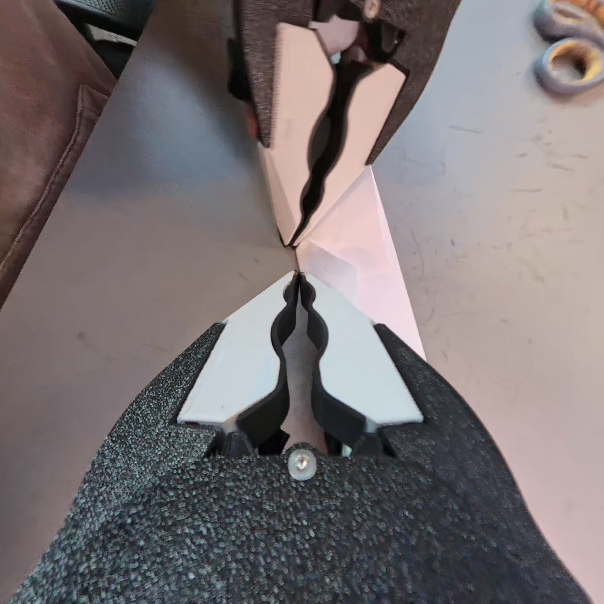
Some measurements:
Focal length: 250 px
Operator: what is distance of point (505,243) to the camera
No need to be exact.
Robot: In camera coordinates, point (505,243) has a depth of 0.20 m.
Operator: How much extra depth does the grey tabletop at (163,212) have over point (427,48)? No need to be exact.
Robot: From the camera, the grey tabletop at (163,212) is more distant than point (427,48) by 0.06 m.
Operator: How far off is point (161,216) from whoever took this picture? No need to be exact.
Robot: Point (161,216) lies at roughly 0.17 m from the camera.
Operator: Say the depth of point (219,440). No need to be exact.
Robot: The distance between the lens and point (219,440) is 0.06 m.
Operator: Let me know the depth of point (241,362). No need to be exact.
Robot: Relative to the camera, point (241,362) sits at a depth of 0.08 m.
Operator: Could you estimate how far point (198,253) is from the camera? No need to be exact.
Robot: The range from the camera to point (198,253) is 0.17 m.
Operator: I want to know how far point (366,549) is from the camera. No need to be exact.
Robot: The camera depth at point (366,549) is 0.04 m.
